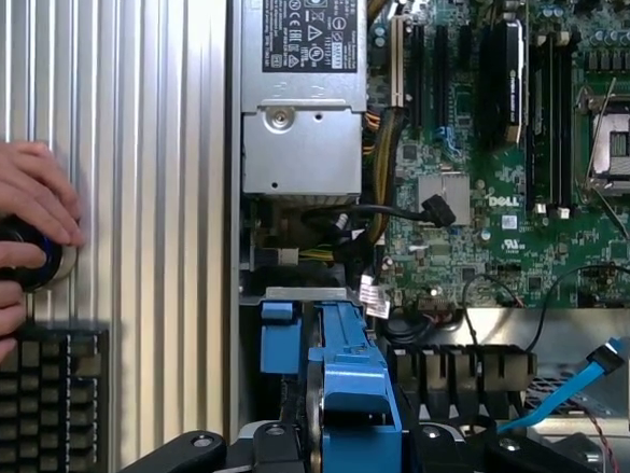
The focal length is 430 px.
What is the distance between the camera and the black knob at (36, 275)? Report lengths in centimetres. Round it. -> 36 cm
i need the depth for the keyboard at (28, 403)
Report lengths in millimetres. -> 355 mm
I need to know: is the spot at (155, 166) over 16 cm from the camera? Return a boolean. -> True
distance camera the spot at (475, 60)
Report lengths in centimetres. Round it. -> 37 cm
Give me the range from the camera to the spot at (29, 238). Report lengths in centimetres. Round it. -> 35 cm
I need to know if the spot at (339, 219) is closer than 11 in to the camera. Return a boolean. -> False
